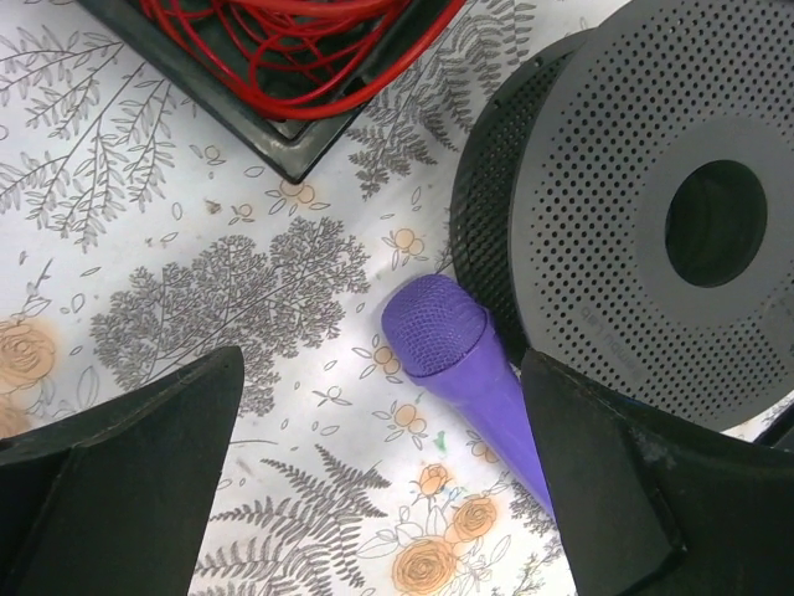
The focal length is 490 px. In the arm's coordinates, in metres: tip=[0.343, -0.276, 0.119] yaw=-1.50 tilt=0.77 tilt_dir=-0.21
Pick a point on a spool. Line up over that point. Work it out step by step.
Spool: pixel (649, 267)
Spot straight below the gripper: (334, 310)
Error right in the picture: about 0.122 m
Error up in the picture: about 0.025 m
Picture right, in the arm's axes = (cos(yaw), sin(yaw)) = (cos(-1.50), sin(-1.50)) = (0.071, -0.997)
Picture up, in the arm's axes = (-sin(yaw), cos(yaw)) = (0.997, 0.071)
Move = error right * picture right + error up * picture up = 0.122 * (0.071, -0.997) + 0.025 * (0.997, 0.071) = (0.034, -0.120) m
New position = tip + move = (0.343, -0.276) + (0.034, -0.120) = (0.377, -0.396) m
Distance to move = sqrt(0.034^2 + (-0.120)^2) = 0.125 m
Lined up before moving (within 0.02 m)? 0.125 >= 0.02, so no
